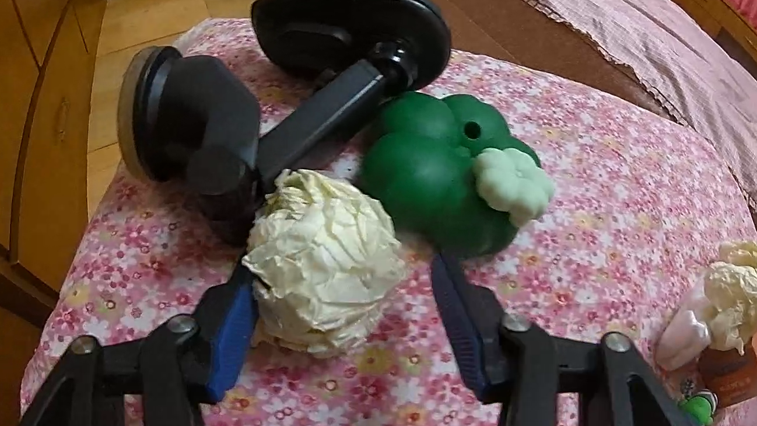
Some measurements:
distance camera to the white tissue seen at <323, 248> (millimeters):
103
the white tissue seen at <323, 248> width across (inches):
1.8
